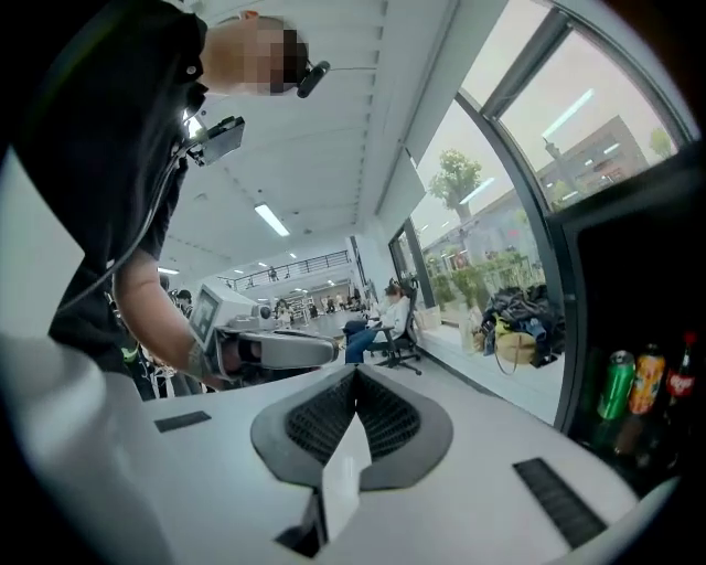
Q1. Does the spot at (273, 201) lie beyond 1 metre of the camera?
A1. Yes

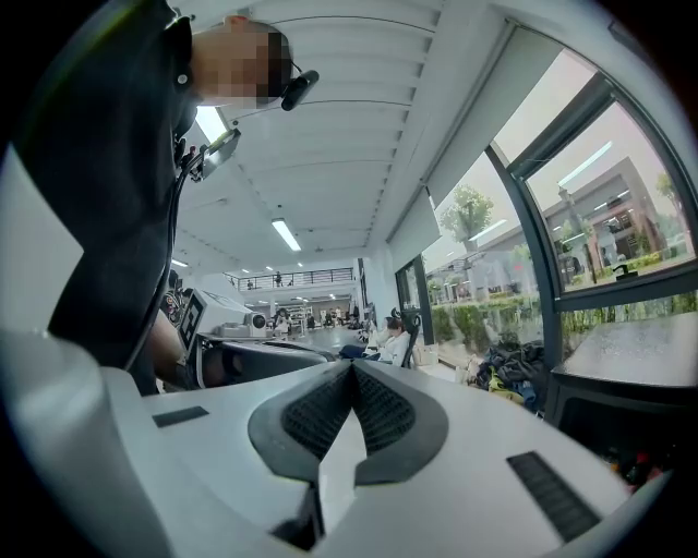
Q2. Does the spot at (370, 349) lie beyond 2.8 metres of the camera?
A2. No

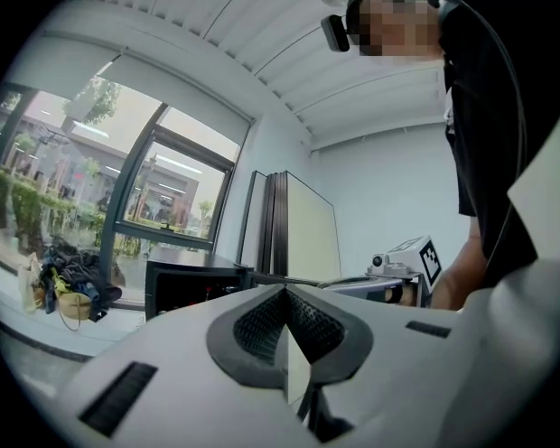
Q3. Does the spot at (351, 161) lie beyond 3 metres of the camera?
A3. No

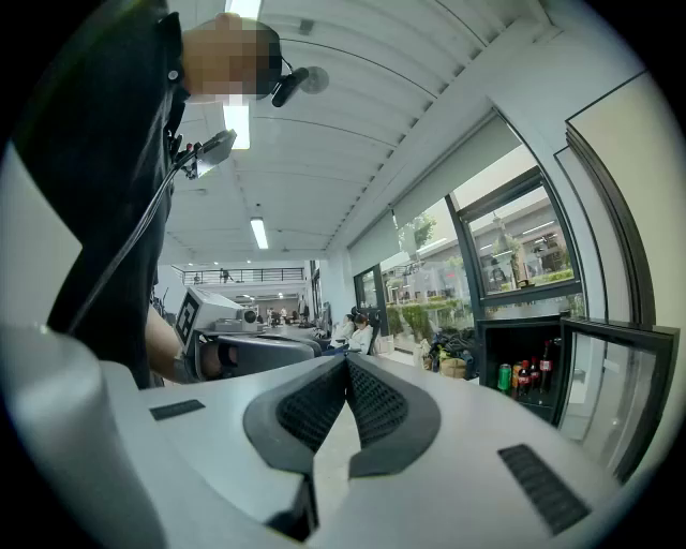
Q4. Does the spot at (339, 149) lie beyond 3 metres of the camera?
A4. No

